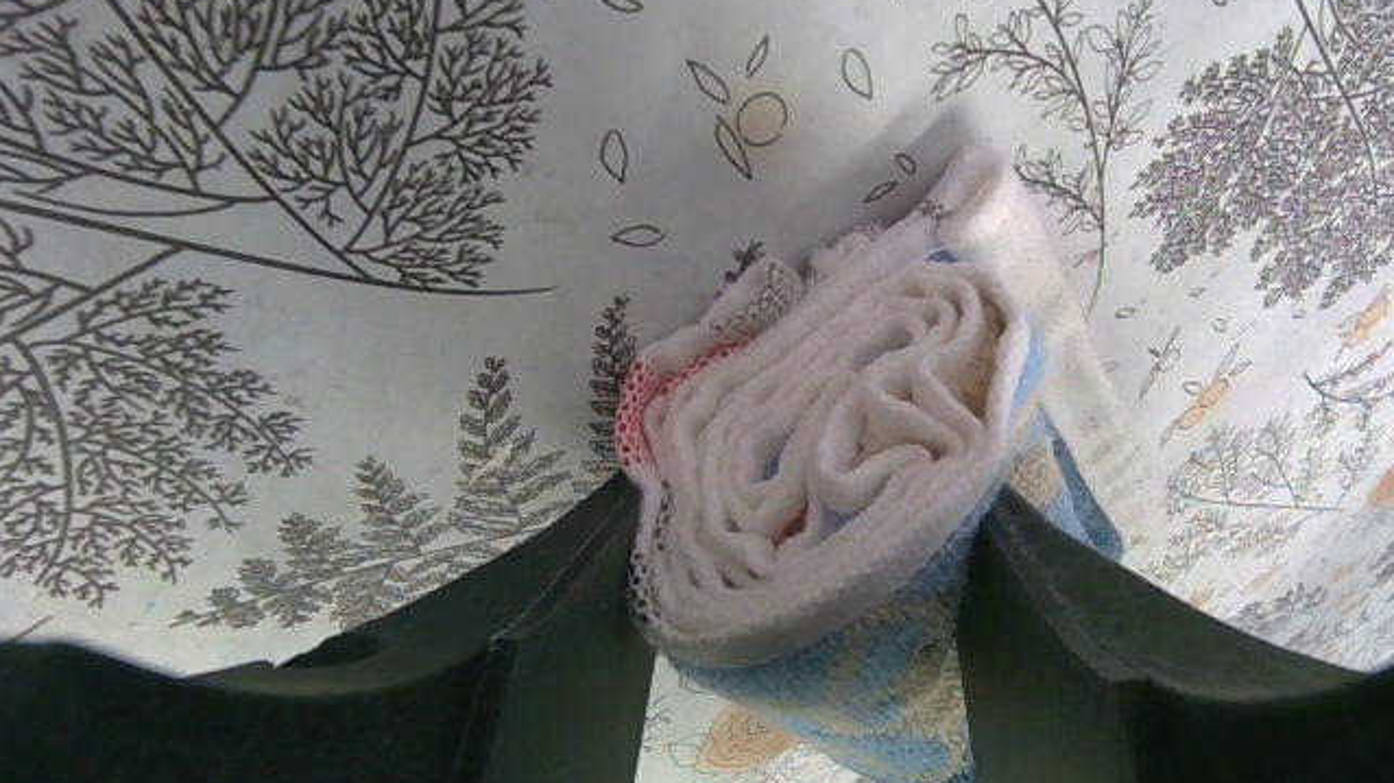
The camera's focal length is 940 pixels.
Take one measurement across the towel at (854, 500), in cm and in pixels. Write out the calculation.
True size ≈ 8.6 cm
Endpoints: (747, 707), (1018, 186)
Size in the image = √((1018 − 747)² + (707 − 186)²) = 587 px
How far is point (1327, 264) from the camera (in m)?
0.224
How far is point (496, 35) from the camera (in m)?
0.096
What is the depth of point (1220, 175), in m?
0.177
